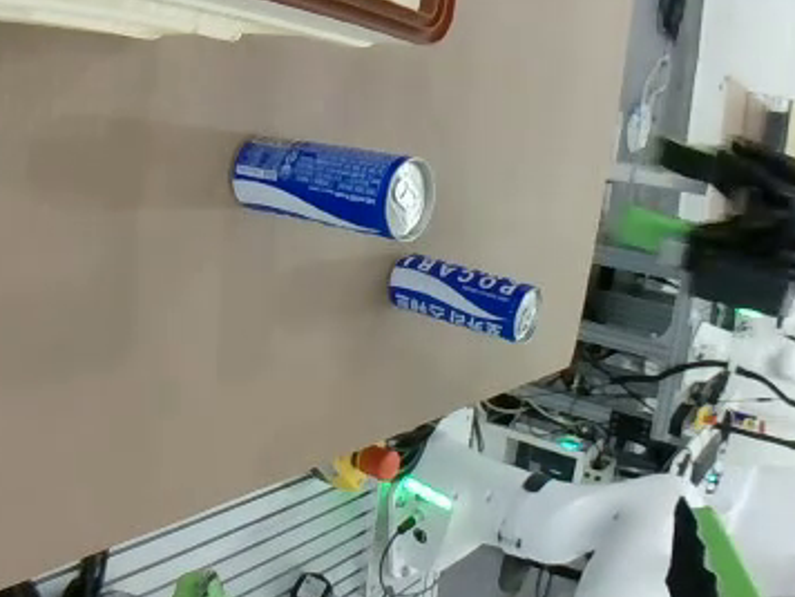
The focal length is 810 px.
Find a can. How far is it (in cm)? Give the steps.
Pixel: (358, 188)
Endpoints: (325, 222), (342, 147)
Size in the image = √((342 - 325)² + (222 - 147)²) = 77 px
True size ≈ 4.8 cm
Depth = focal length · true size / size in the image = 810 · 4.8 / 77 = 50.5 cm
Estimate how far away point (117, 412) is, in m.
0.504
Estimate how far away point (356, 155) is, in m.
0.491
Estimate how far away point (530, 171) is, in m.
0.910
